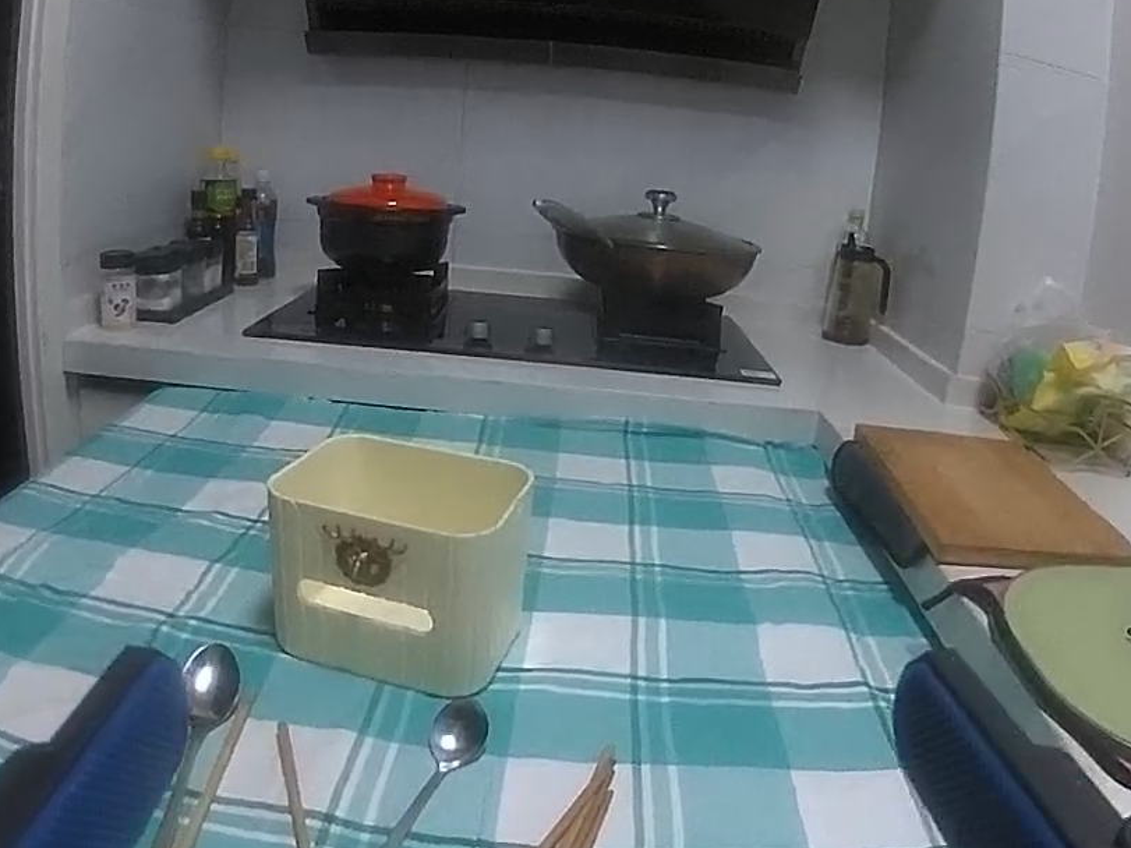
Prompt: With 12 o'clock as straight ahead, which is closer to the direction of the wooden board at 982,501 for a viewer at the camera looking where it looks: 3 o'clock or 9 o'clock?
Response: 3 o'clock

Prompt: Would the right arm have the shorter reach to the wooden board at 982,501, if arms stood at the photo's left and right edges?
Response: yes

